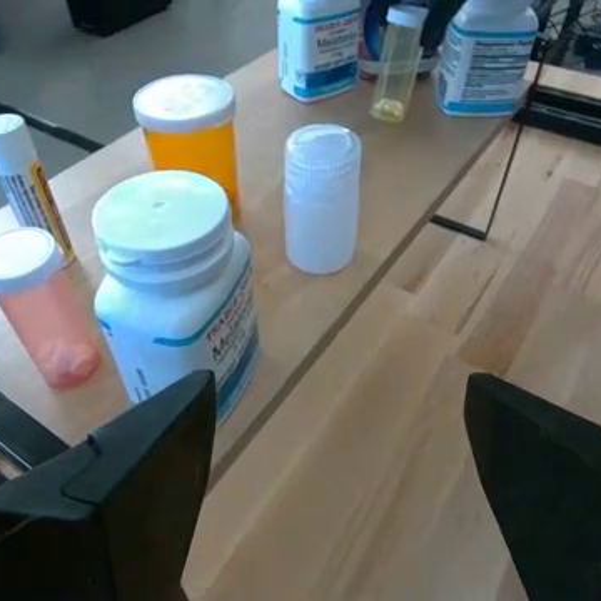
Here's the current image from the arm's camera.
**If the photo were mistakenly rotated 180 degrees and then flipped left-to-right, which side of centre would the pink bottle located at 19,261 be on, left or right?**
left

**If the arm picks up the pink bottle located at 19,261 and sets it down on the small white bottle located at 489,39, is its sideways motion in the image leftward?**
no

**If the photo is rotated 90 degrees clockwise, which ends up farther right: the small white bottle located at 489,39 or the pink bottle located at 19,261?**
the small white bottle

